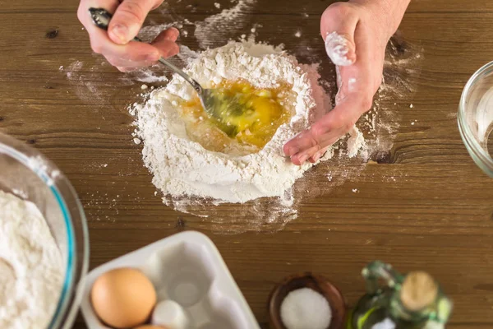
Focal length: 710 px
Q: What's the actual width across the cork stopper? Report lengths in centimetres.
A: 2.4 cm
